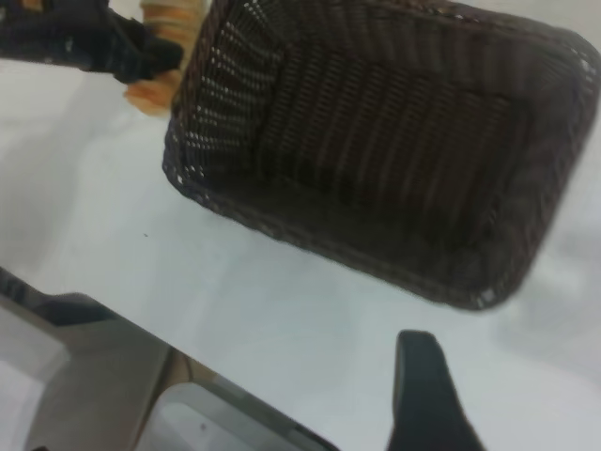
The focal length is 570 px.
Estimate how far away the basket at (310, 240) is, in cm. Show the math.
Real size ~ 29.3 cm
Edges: (195, 49), (565, 190)
Size in pixels = sqrt((565 - 195)**2 + (190 - 49)**2) = 396 px
Distance from the camera = focal length * real size / size in pixels = 570 * 29.3 / 396 = 42.2 cm
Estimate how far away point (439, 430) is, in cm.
8.7
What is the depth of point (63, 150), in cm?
64.1
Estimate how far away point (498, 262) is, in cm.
38.1
